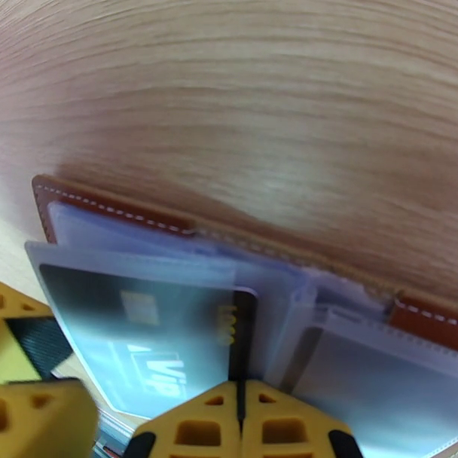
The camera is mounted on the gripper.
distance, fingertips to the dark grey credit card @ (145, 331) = 38 millimeters
